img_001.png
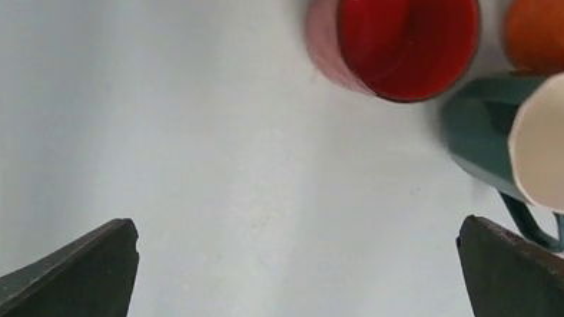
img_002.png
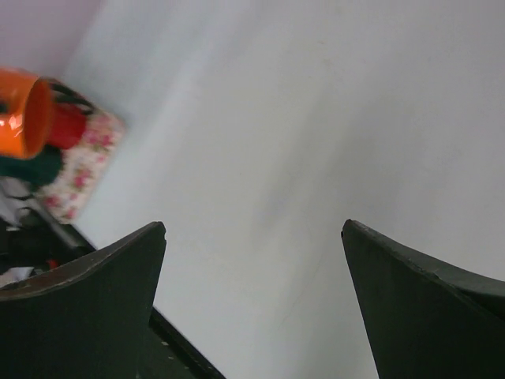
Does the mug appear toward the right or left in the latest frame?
Left.
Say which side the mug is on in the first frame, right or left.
Right.
